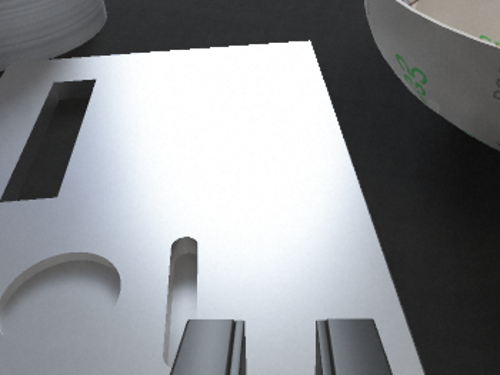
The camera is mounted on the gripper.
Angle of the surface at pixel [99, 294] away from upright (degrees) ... 90
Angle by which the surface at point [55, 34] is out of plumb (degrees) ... 0
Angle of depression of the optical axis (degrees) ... 40
